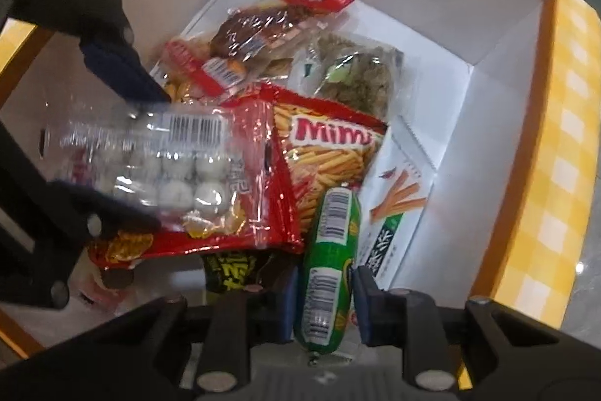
[request] I'm about to grab the green sausage @ [332, 249]. How wide is it? Answer in a sentence.
[reply] That'd be about 17 millimetres.
[request] How far apart are the green sausage @ [332, 249] and the black-yellow pack @ [233, 267] in real space, point to point? Answer in a sentence.
[reply] It's about 51 millimetres.
